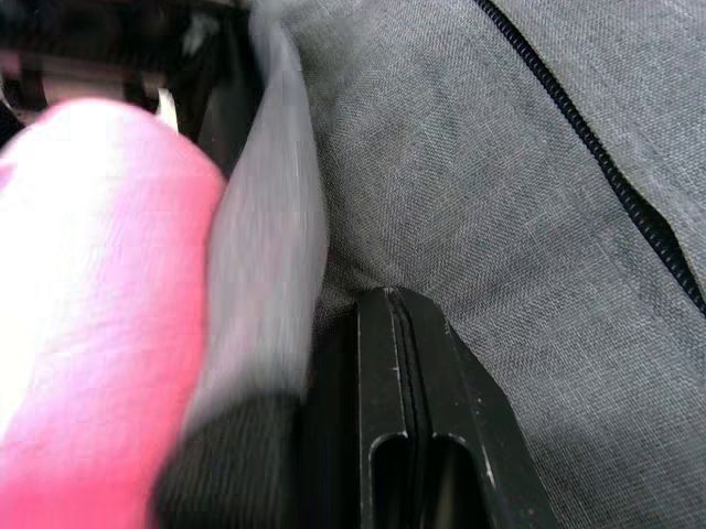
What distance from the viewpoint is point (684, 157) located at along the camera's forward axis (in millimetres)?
73

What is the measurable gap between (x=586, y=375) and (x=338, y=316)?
4.7cm

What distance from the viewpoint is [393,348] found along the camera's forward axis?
6.8 cm

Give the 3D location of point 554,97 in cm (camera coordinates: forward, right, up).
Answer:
(8.4, 4.0, 3.2)

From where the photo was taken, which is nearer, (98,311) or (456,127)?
(98,311)

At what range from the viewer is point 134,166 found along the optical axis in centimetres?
7.3

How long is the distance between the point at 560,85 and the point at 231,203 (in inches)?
2.64

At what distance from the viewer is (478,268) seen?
0.091m

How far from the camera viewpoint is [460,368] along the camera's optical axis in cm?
6.6

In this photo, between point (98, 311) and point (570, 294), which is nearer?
point (98, 311)

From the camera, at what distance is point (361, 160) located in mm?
101

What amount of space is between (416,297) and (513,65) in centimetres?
5.3

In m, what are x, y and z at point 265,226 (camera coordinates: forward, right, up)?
(0.077, -0.016, 0.006)

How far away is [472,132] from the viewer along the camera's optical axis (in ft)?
0.299

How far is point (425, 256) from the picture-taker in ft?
0.313

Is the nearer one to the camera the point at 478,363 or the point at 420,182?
the point at 478,363

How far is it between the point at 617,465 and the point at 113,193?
0.095 metres

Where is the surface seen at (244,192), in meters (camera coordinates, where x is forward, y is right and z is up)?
(0.080, -0.020, 0.013)

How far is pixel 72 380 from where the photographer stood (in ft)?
0.185

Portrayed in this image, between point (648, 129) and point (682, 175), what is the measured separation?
0.41 inches
